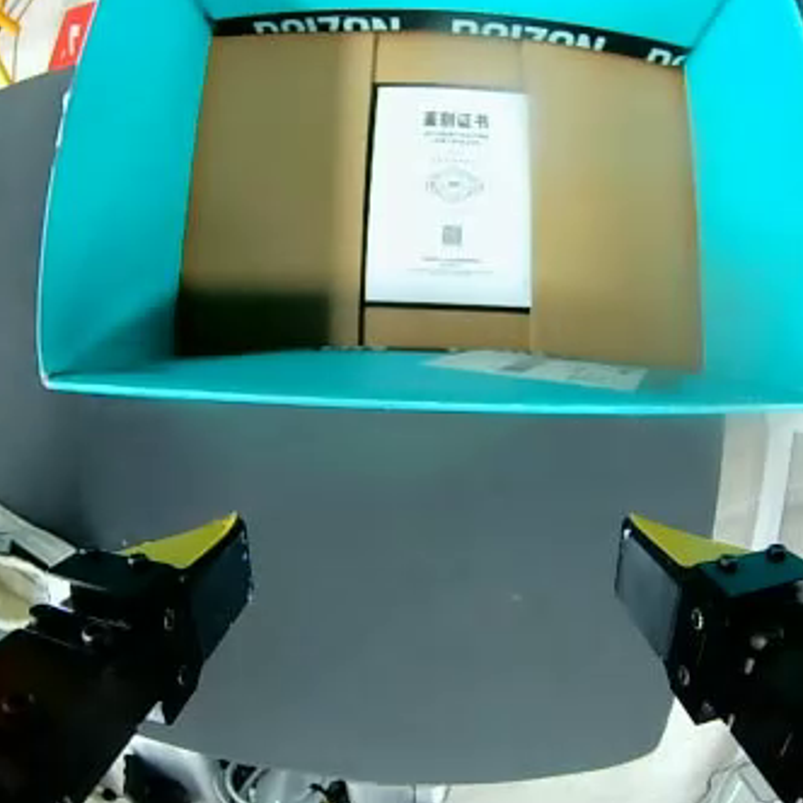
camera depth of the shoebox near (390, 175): 345 mm
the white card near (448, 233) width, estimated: 111 mm
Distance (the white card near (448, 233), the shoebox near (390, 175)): 59 mm
